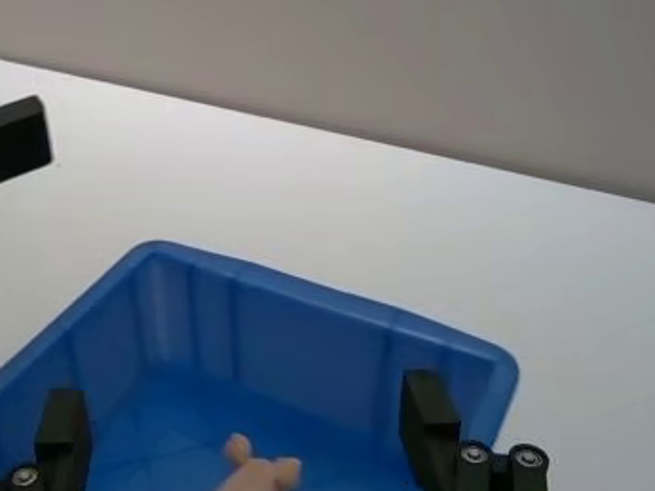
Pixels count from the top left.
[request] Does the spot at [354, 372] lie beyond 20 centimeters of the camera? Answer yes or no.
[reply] yes
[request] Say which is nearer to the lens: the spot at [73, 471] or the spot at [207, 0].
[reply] Of the spot at [73, 471] and the spot at [207, 0], the shallower in depth is the spot at [73, 471].
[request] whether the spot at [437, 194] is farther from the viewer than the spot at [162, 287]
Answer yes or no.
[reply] yes
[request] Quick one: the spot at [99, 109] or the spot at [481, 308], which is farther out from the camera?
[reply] Of the pair the spot at [481, 308] and the spot at [99, 109], the one farther out is the spot at [99, 109].
